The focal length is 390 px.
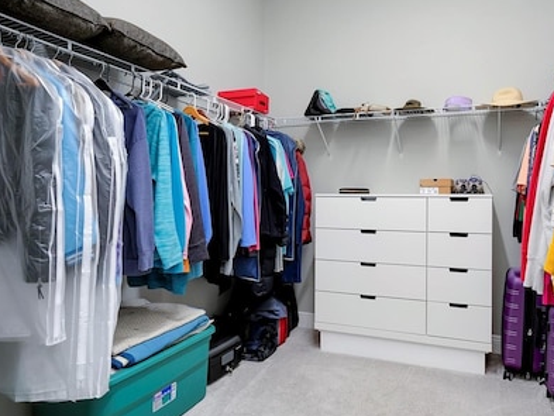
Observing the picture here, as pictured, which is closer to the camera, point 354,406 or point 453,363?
point 354,406

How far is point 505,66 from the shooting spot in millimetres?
2455

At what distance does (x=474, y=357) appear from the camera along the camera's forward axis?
221 cm

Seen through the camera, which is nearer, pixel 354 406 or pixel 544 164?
pixel 544 164

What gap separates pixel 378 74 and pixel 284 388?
7.45 ft

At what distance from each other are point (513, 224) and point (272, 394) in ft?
5.95

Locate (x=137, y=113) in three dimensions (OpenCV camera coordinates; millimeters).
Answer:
(-525, -368, 1629)

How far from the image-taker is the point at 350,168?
3022mm

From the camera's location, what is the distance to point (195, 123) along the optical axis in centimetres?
194

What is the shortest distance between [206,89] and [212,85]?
1.43 feet

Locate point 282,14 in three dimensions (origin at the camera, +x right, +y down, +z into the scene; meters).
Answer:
(0.07, -1.63, 3.31)

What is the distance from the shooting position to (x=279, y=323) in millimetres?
2836

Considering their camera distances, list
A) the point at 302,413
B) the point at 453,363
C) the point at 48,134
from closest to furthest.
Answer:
the point at 48,134 → the point at 302,413 → the point at 453,363

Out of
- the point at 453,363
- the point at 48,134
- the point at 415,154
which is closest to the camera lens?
the point at 48,134

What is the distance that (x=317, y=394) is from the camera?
2.08 metres

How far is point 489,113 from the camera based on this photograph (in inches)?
98.3

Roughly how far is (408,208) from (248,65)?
1.76m

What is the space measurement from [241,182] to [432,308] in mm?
1384

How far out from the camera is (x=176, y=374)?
6.19ft

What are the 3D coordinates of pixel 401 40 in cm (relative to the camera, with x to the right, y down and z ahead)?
(94, -126, 281)

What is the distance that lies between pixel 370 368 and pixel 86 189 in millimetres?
1890

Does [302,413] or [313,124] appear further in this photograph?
[313,124]

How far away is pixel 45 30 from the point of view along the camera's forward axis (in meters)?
1.50
